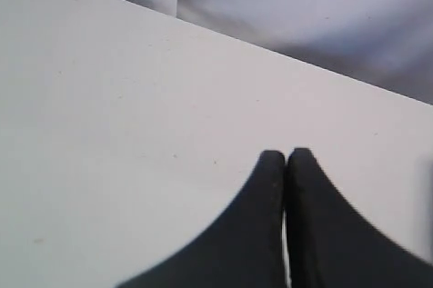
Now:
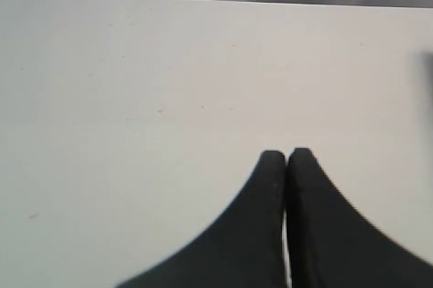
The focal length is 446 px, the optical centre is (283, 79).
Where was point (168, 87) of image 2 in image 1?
[187, 130]
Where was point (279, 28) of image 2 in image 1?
[303, 93]
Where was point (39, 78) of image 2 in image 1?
[71, 86]
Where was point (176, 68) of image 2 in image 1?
[199, 111]
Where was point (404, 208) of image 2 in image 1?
out of view
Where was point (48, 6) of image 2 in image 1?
[96, 8]
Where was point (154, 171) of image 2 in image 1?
[153, 219]
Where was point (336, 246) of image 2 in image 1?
on the gripper
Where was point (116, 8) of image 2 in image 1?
[158, 28]
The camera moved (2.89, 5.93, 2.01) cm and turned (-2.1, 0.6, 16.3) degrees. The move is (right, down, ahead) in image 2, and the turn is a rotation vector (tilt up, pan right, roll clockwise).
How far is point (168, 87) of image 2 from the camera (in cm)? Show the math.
Same point in image 1: (187, 130)
Lens distortion: small
Without the rotation = (187, 130) rotated by (2.1, -0.6, -16.3) degrees = (198, 139)
Disparity in y = 139 - 87 = 52 px
Pixels from centre = 139 - 79 = 60 px
Depth = (focal length × move down - pixels from centre × move ahead) / disparity = (446 × 5.93 - 60 × 2.01) / 52 = (2644.78 - 120.6) / 52 = 2524.18 / 52 = 48.5 cm
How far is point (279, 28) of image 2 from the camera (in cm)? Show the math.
Same point in image 1: (303, 93)
Lens distortion: small
Without the rotation = (303, 93) rotated by (2.1, -0.6, -16.3) degrees = (299, 71)
Disparity in y = 71 - 28 = 43 px
Pixels from centre = 71 - 79 = -8 px
Depth = (focal length × move down - pixels from centre × move ahead) / disparity = (446 × 5.93 - (-8) × 2.01) / 43 = (2644.78 - (-16.08)) / 43 = 2660.86 / 43 = 61.9 cm
